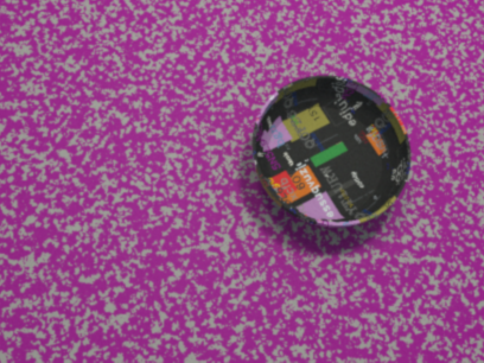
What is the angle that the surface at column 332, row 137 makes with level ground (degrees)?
0
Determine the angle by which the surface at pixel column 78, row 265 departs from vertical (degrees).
90
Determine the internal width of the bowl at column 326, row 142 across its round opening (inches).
4
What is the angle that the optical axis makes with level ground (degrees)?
70
